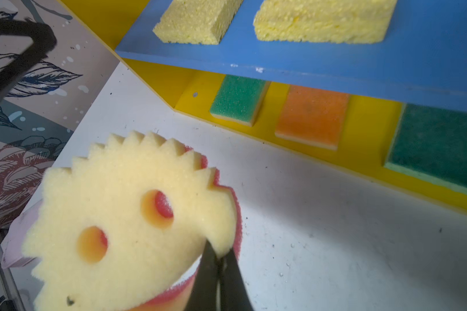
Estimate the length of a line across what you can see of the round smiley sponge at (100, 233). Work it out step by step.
True span ≈ 10.8 cm
Edges: (33, 270), (215, 170)
Span in the image = sqrt((215 - 33)^2 + (270 - 170)^2) = 208 px
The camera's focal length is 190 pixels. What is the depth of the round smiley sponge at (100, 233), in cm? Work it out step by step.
Distance from the camera = focal length * true span / span in the image = 190 * 10.8 / 208 = 9.9 cm
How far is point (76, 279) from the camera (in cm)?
9.5
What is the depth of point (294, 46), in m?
0.129
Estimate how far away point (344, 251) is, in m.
0.186
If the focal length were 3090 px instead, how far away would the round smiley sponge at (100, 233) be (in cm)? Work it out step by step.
Distance from the camera = focal length * true span / span in the image = 3090 * 10.8 / 208 = 160.4 cm
